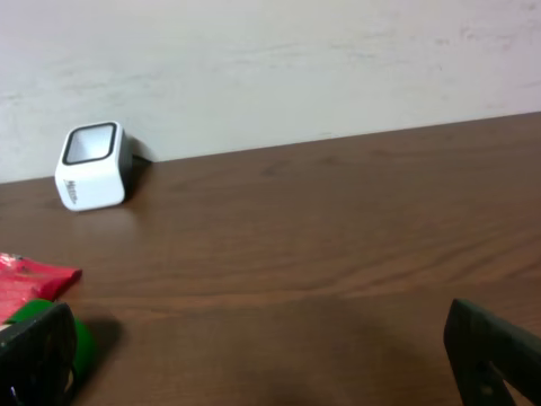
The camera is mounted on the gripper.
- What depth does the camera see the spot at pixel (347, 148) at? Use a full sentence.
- From the look of it, the spot at pixel (347, 148) is 565 mm from the camera.
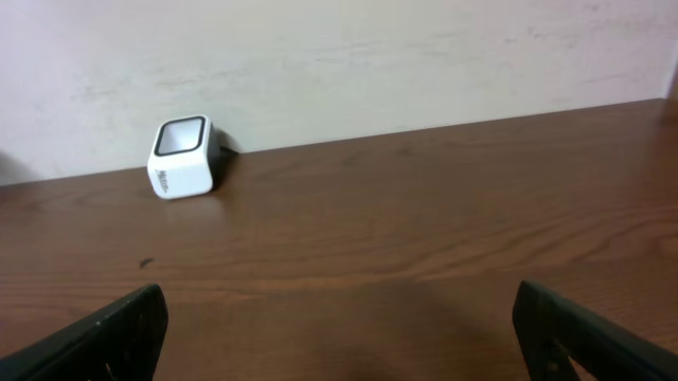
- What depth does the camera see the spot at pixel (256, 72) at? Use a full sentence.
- From the look of it, the spot at pixel (256, 72) is 547 mm from the camera.
